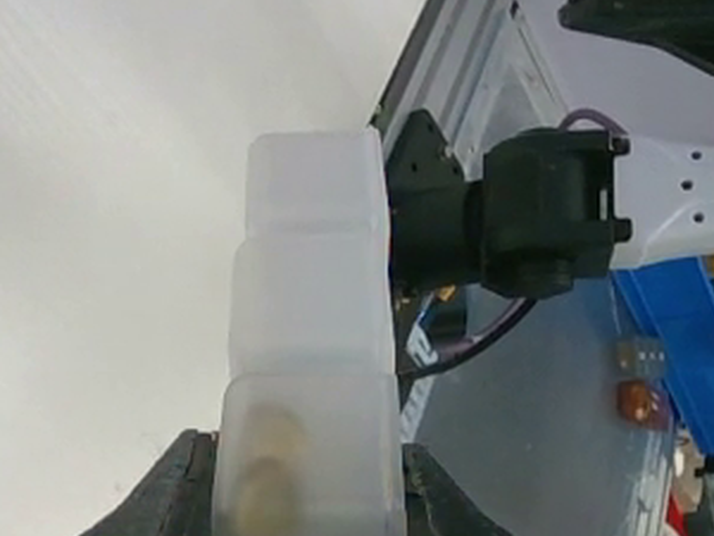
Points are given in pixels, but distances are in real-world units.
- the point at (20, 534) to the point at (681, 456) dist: 87.1 cm
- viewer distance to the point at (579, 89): 86.1 cm
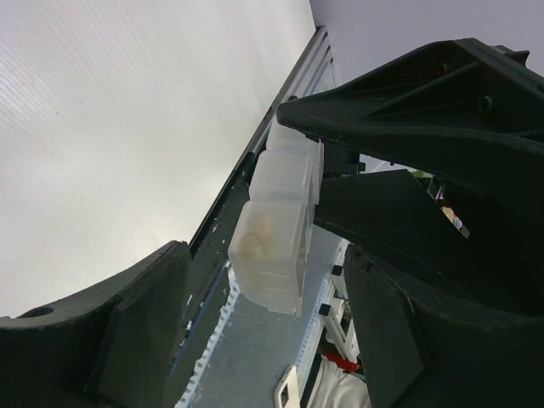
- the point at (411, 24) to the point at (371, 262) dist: 66.2 cm
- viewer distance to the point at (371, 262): 11.1 cm
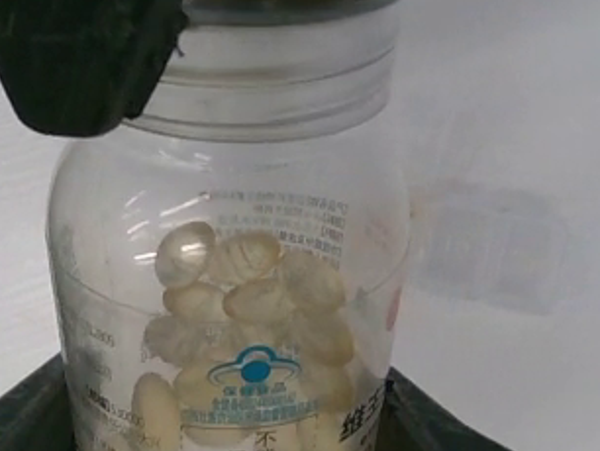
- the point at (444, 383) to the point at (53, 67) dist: 28.2 cm
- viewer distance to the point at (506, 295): 33.2 cm
